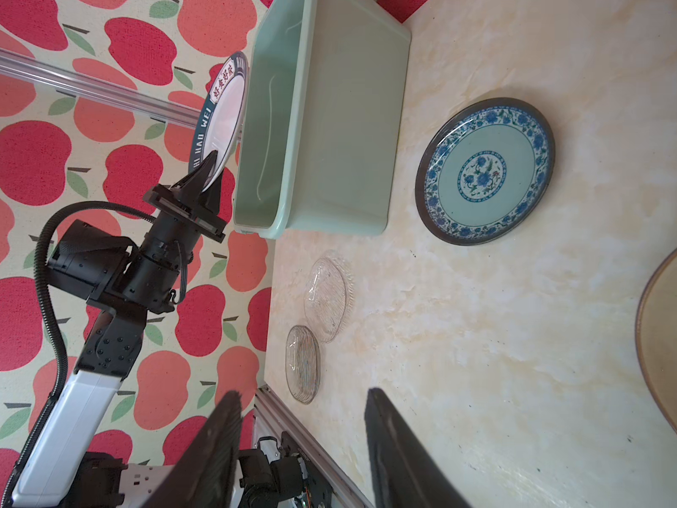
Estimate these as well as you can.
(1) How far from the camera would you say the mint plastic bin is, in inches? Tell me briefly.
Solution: 14.2in, roughly.
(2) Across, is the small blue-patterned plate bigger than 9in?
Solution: no
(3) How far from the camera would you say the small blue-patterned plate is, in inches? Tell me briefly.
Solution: About 12.4in.
